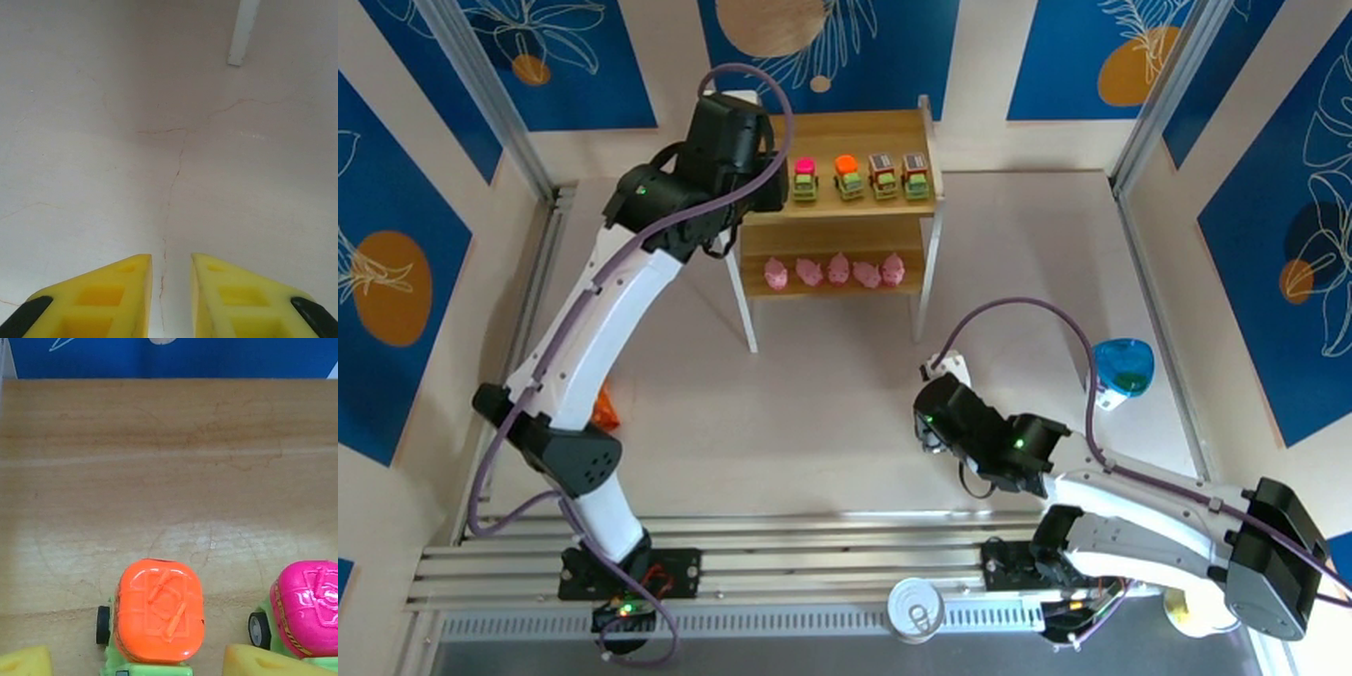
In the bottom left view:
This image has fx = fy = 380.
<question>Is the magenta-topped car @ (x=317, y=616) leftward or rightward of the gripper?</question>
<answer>right</answer>
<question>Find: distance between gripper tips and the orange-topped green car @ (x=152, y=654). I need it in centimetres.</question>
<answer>0.9</answer>
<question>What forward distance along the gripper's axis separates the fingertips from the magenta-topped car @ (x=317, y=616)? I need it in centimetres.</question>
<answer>1.8</answer>
